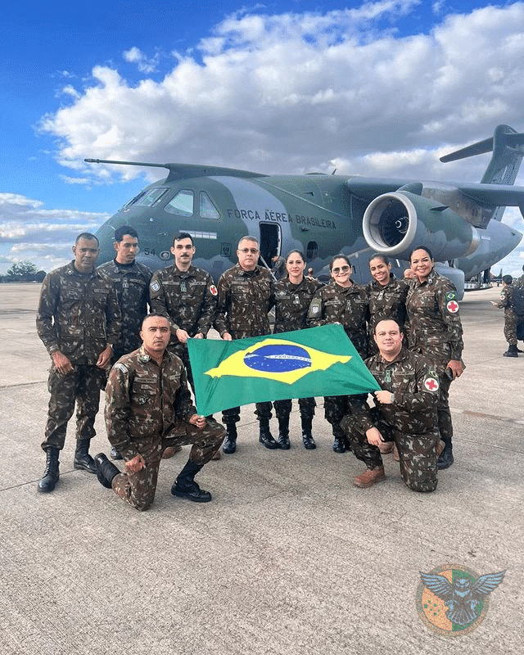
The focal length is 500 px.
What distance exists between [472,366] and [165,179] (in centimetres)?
789

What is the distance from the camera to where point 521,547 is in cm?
287

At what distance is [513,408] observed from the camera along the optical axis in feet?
19.3

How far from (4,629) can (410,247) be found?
427 inches

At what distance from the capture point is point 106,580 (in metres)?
2.56

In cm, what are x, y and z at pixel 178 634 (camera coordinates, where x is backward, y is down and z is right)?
(-217, 132, -36)

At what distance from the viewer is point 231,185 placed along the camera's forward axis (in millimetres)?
12125

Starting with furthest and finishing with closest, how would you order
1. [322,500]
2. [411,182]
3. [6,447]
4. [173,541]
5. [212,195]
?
[411,182] → [212,195] → [6,447] → [322,500] → [173,541]

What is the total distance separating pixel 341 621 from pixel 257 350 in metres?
2.36

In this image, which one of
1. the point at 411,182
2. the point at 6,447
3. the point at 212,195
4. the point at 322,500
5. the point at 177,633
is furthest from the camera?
the point at 411,182

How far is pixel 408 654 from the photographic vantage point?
2039 millimetres

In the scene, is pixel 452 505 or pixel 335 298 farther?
pixel 335 298

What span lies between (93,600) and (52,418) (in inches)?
75.4

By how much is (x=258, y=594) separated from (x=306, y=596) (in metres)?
0.23

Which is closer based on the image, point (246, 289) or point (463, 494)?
point (463, 494)

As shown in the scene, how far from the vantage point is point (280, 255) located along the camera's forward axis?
12.7m

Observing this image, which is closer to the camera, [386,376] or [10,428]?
[386,376]

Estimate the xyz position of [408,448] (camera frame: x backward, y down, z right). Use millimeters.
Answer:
(-3693, 885, 1077)

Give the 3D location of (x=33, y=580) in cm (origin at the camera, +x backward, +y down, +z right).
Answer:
(-256, 129, -116)

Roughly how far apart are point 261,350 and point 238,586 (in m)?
2.10

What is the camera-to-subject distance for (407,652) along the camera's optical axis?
2.05m

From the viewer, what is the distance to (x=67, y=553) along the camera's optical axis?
2.83m

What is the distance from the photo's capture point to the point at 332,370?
13.1 feet
